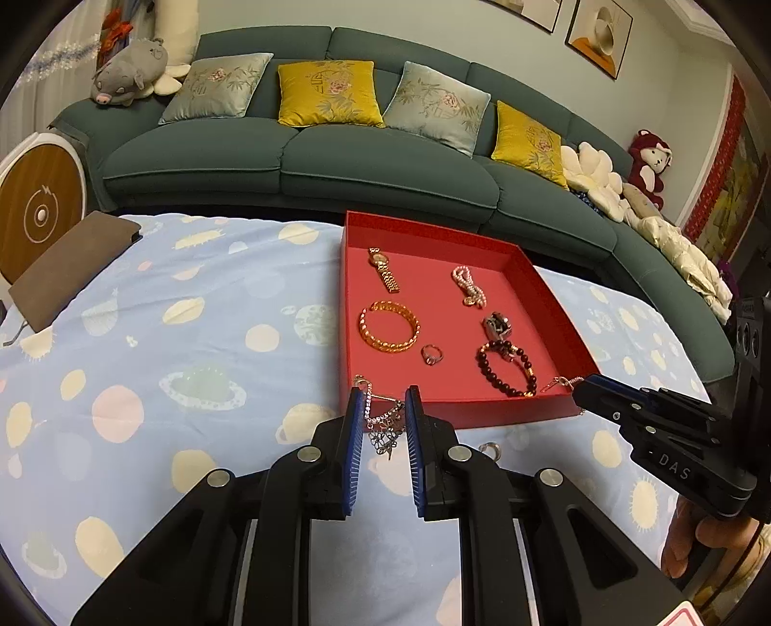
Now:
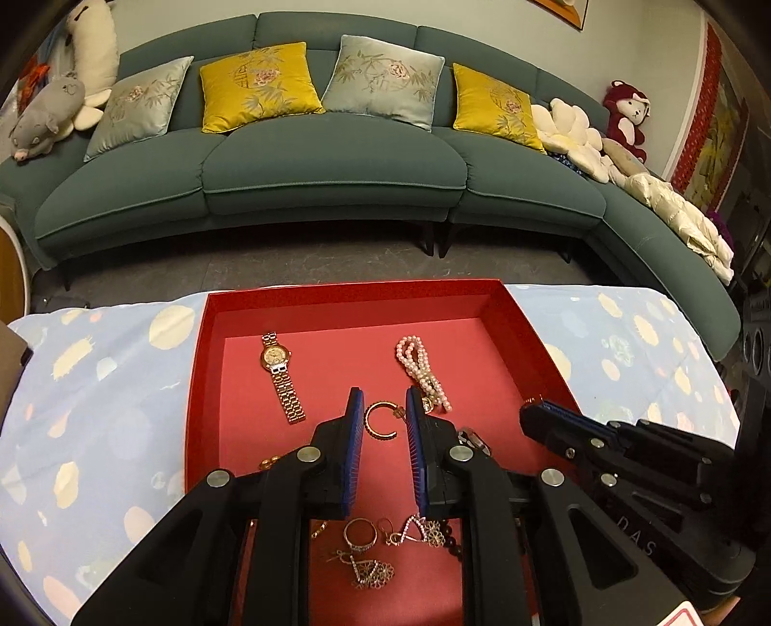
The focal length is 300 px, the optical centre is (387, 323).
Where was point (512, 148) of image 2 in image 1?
[540, 181]
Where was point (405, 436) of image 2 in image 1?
[457, 314]
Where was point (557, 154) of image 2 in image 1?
[579, 191]
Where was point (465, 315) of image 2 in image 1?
[494, 268]
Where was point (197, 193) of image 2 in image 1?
[275, 171]
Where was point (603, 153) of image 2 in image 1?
[622, 196]
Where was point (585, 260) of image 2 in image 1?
hidden
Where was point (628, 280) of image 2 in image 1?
hidden
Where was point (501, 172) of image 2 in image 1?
[527, 199]
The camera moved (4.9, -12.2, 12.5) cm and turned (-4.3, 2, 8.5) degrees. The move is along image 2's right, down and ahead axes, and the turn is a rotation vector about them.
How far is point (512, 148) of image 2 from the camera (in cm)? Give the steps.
In image 1: (540, 181)
Lens distortion: too large to triangulate
Depth by eye: about 87.4 cm
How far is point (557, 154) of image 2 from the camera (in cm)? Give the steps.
In image 1: (579, 191)
Lens distortion: too large to triangulate
Depth by eye: about 99.3 cm
